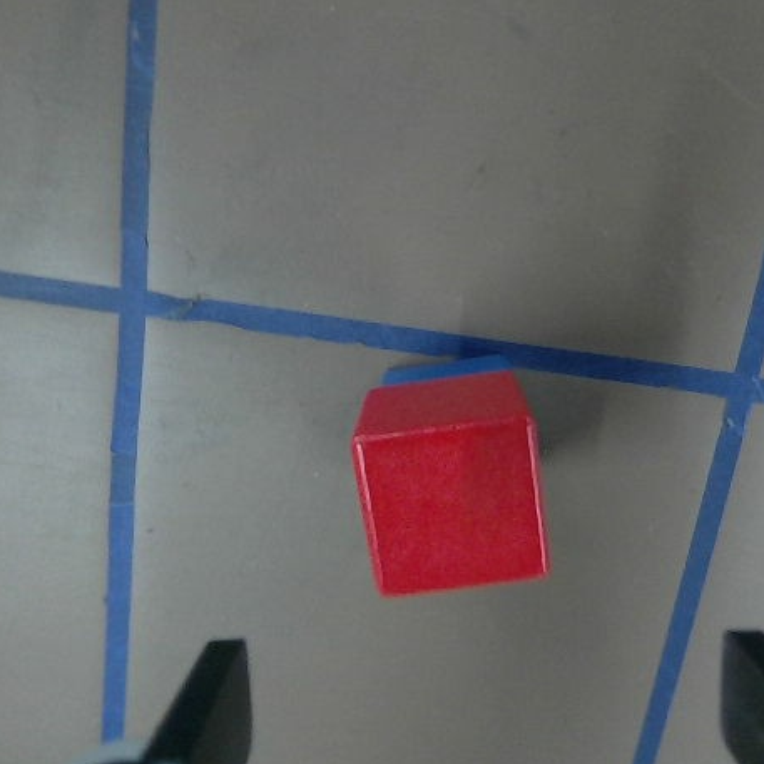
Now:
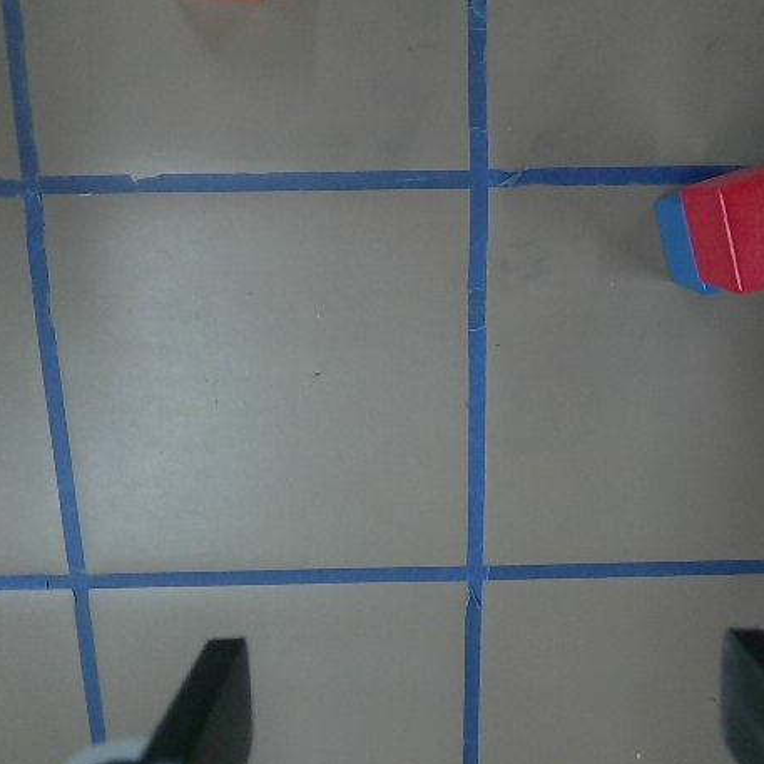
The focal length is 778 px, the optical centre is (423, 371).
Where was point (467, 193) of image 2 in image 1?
[115, 318]
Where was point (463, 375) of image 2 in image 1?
[101, 559]
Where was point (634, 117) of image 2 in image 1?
[362, 252]
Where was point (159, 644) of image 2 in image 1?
out of view
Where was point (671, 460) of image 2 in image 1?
[381, 709]
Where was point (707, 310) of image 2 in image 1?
hidden
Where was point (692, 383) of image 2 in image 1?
[419, 618]
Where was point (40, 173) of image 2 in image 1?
out of view
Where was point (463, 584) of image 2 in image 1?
out of view
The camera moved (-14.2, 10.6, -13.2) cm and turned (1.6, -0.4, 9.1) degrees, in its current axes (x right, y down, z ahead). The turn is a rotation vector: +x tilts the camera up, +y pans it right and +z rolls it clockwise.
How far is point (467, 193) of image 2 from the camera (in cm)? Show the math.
Same point in image 1: (115, 318)
Lens distortion: small
With the camera's turn undone = (115, 318) rotated by (-1.6, 0.4, -9.1) degrees = (119, 389)
Parallax in x = 119 - 467 = -348 px
Pixels from centre = 119 - 423 = -304 px
Depth = (focal length × move right - pixels from centre × move ahead) / parallax = (778 × (-14.2) - (-304) × (-13.2)) / (-348) = (-11047.6 - 4012.8) / (-348) = -15060.4 / (-348) = 43.3 cm
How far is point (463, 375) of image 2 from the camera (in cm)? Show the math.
Same point in image 1: (101, 559)
Lens distortion: small
With the camera's turn undone = (101, 559) rotated by (-1.6, 0.4, -9.1) degrees = (140, 630)
Parallax in x = 140 - 463 = -323 px
Pixels from centre = 140 - 423 = -283 px
Depth = (focal length × move right - pixels from centre × move ahead) / parallax = (778 × (-14.2) - (-283) × (-13.2)) / (-323) = (-11047.6 - 3735.6) / (-323) = -14783.2 / (-323) = 45.8 cm
